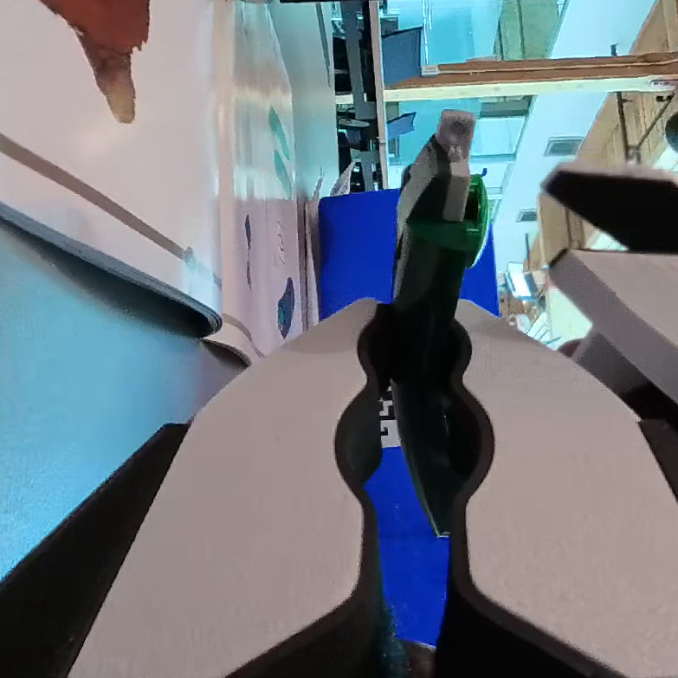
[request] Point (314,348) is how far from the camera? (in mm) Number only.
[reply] 112
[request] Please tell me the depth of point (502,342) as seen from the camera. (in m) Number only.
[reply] 0.11
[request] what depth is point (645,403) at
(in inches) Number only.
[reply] 5
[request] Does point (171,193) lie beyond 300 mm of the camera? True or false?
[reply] False
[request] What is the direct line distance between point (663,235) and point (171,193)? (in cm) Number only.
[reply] 9
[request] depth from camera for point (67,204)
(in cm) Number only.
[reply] 10
